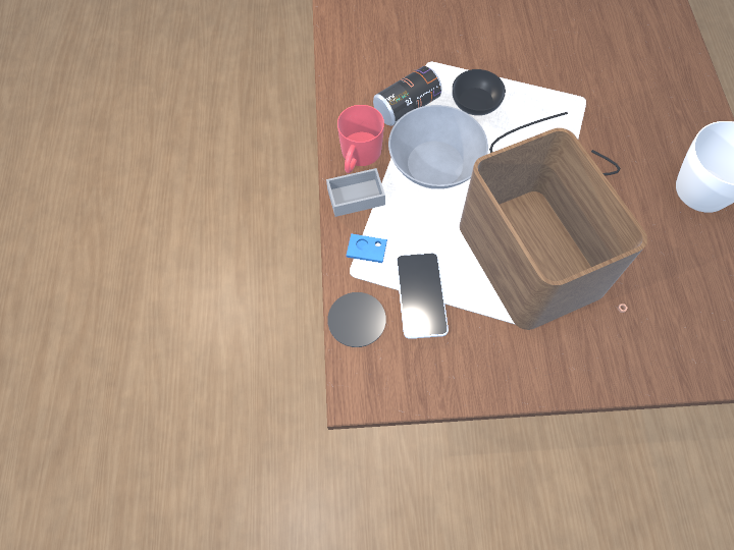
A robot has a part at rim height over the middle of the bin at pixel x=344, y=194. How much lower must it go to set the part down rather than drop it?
0.030 m

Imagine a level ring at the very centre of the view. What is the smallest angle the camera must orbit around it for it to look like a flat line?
65°

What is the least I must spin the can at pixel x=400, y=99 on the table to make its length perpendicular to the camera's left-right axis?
55°

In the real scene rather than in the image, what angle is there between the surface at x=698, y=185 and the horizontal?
82°

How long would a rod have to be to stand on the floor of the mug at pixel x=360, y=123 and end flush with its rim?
0.073 m

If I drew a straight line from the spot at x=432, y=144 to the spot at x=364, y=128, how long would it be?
0.134 m

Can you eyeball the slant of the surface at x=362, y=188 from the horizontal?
1°

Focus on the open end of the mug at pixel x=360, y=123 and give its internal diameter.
0.082 m

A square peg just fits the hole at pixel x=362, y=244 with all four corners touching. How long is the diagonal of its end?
0.022 m

